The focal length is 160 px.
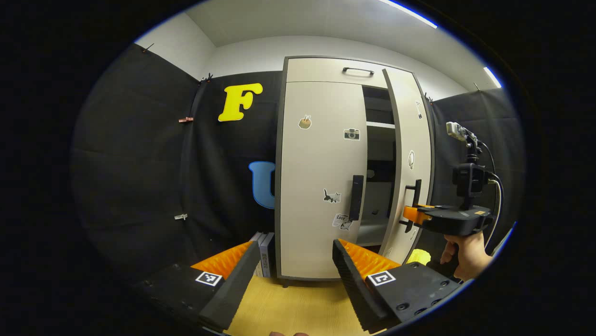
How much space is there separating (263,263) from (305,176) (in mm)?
535

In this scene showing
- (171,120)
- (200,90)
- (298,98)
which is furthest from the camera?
(200,90)

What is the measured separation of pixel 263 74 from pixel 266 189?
876mm

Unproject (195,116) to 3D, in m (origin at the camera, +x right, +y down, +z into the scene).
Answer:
(-0.689, -0.401, 0.818)

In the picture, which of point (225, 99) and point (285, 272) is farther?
point (225, 99)

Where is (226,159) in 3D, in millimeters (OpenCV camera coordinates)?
(-432, -58, 855)

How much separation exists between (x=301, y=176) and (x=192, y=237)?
1021 millimetres

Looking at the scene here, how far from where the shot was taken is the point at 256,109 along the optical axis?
33.43 inches

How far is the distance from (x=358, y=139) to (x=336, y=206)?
238 mm

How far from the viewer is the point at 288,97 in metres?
0.444

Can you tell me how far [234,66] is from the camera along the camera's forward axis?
2.808 feet

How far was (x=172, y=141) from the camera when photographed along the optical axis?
690 mm

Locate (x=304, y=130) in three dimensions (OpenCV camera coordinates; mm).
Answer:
(21, -127, 440)

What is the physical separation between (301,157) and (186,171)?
2.671 feet

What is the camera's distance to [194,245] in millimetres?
818

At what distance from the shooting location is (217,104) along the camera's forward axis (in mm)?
839

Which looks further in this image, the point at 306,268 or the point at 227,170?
the point at 227,170

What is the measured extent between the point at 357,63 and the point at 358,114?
26.0cm

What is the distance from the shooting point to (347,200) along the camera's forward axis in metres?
0.433

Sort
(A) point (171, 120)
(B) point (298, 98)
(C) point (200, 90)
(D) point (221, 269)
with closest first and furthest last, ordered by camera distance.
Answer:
1. (D) point (221, 269)
2. (B) point (298, 98)
3. (A) point (171, 120)
4. (C) point (200, 90)

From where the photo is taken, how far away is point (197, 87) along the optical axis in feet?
2.634

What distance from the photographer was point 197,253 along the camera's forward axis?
2.696 feet

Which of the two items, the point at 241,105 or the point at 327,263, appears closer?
the point at 327,263
